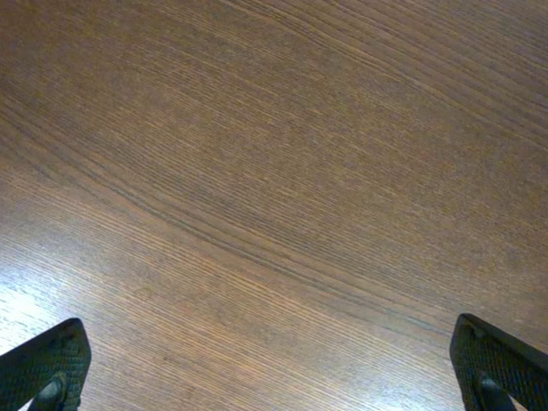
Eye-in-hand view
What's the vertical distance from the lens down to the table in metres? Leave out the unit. 0.274
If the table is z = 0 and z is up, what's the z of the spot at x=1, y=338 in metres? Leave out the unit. 0.000
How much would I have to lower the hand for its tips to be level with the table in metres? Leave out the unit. 0.181
